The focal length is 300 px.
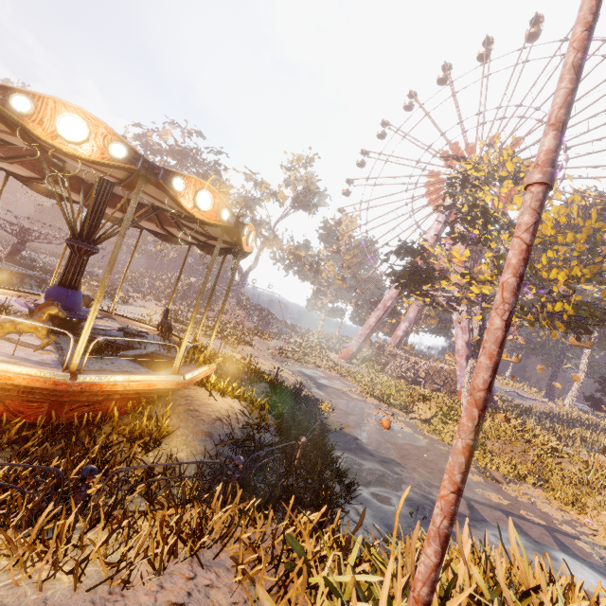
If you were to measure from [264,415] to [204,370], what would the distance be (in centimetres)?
195

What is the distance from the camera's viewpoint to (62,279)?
7.54 meters

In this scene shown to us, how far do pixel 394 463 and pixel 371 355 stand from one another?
2956 centimetres

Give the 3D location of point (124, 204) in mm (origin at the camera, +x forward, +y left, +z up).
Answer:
(9289, 5472, 3004)

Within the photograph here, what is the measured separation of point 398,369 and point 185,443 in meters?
32.3

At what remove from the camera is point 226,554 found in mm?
3600

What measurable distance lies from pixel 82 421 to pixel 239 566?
3861mm

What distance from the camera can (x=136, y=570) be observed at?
9.80 feet

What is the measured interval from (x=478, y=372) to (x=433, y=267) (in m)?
23.0

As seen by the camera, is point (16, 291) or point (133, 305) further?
point (133, 305)

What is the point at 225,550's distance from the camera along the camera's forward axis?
3658mm

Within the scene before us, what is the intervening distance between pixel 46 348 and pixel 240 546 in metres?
5.25

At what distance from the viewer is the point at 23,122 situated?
4012mm

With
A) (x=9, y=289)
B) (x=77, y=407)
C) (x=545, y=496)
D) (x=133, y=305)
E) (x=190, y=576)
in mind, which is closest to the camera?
(x=190, y=576)

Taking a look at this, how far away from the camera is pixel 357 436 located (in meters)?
12.2

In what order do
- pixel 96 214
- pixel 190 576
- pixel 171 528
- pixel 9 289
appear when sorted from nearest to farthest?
pixel 190 576
pixel 171 528
pixel 96 214
pixel 9 289

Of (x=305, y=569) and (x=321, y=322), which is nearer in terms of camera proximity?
(x=305, y=569)

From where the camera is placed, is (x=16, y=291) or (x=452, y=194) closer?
(x=16, y=291)

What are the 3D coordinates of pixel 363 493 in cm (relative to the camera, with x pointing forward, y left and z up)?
(783, -155, -493)

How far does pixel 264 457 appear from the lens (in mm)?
5484

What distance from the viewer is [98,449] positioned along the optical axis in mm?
4570

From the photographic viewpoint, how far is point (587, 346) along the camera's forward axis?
2683 centimetres

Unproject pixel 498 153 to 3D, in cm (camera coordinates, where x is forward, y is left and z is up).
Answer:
(2020, -1304, 994)
